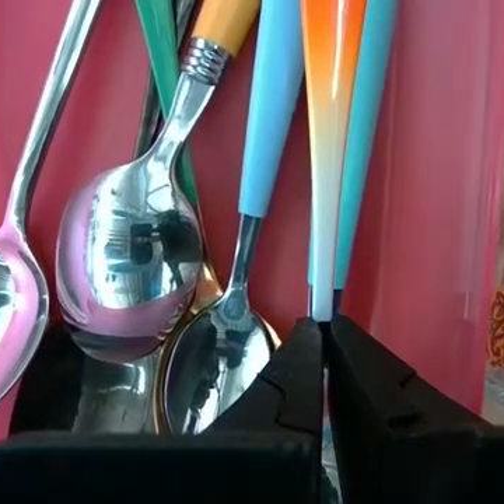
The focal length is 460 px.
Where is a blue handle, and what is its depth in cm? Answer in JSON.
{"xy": [276, 67], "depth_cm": 11.2}
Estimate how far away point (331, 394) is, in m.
0.086
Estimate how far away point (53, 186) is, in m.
0.138
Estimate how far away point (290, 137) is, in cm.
12.4
